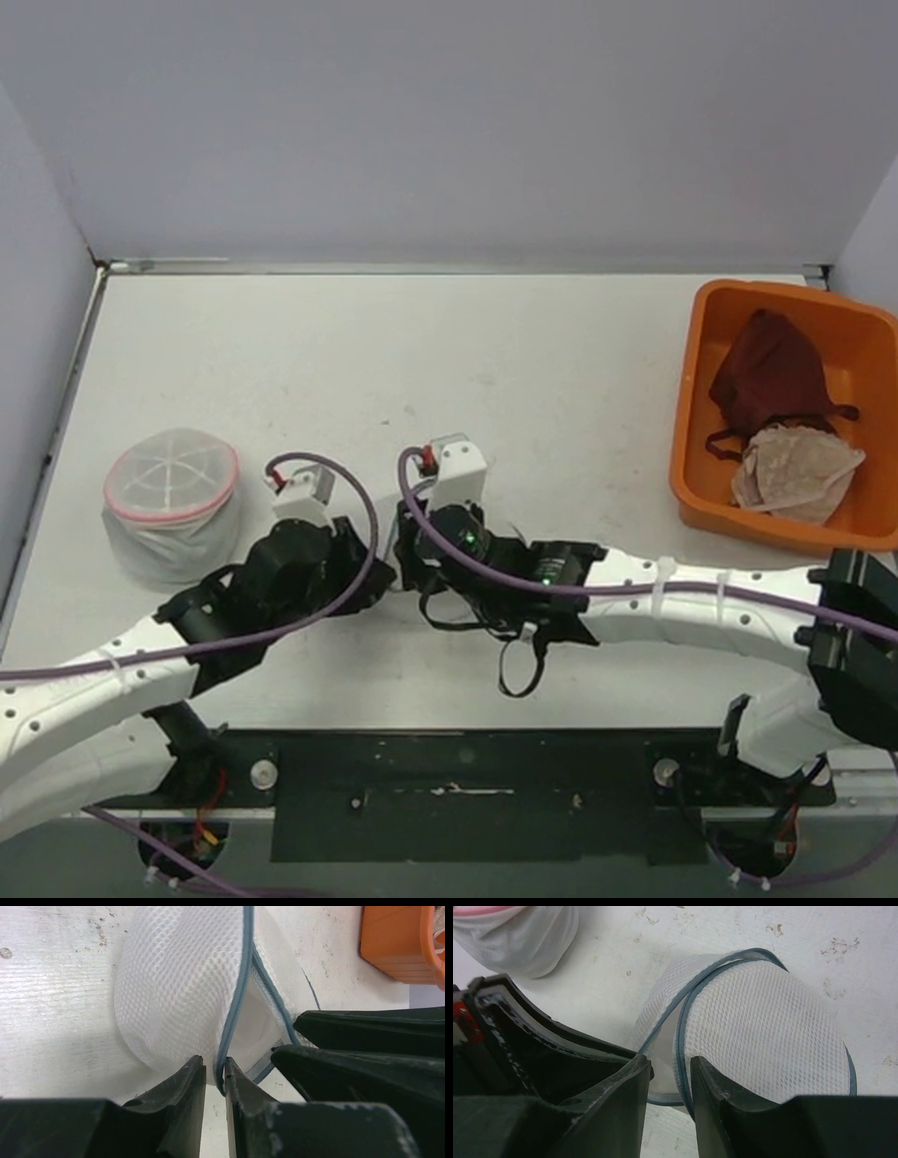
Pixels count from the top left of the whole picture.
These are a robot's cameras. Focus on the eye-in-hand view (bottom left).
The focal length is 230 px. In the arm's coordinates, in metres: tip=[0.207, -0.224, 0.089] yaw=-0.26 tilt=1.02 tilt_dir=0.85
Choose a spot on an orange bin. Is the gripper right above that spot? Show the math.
Orange bin: pixel (393, 943)
Going straight down, the gripper lands at: (167, 1051)
Error right in the picture ~ 0.335 m
Error up in the picture ~ 0.156 m
Picture right, in the arm's axes = (cos(yaw), sin(yaw)) = (cos(-0.26), sin(-0.26)) = (0.966, -0.257)
Picture up, in the arm's axes = (-sin(yaw), cos(yaw)) = (0.257, 0.966)
Move = error right * picture right + error up * picture up = 0.335 * (0.966, -0.257) + 0.156 * (0.257, 0.966) = (0.364, 0.065) m
Target = tip + move = (0.207, -0.224) + (0.364, 0.065) = (0.571, -0.159) m
Length of the move = sqrt(0.364**2 + 0.065**2) = 0.370 m
Lined up (within 0.02 m)? 0.370 >= 0.02, so no
